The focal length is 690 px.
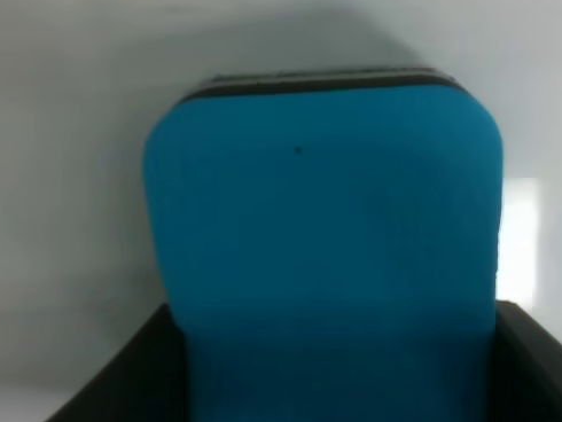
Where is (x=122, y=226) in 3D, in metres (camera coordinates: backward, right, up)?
(-0.134, -0.030, -0.003)

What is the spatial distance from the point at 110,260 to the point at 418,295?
0.195 feet

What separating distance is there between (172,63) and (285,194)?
3.6 centimetres

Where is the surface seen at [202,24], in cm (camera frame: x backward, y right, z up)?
(-12.4, -1.4, 3.3)

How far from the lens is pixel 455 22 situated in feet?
0.399

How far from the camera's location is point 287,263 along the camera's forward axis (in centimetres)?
11.3

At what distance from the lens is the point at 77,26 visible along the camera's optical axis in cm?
12.3

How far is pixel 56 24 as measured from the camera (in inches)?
4.82

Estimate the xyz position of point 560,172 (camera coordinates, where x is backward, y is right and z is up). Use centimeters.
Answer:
(-13.1, 5.4, 0.7)

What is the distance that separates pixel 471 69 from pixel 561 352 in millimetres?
52

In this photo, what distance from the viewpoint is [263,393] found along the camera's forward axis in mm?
121

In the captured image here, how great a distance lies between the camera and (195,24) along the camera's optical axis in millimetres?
124

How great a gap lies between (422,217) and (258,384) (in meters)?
0.041

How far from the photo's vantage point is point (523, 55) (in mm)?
124

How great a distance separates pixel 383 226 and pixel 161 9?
0.179 feet

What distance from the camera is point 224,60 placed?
126 mm

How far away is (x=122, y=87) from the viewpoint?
12.6cm
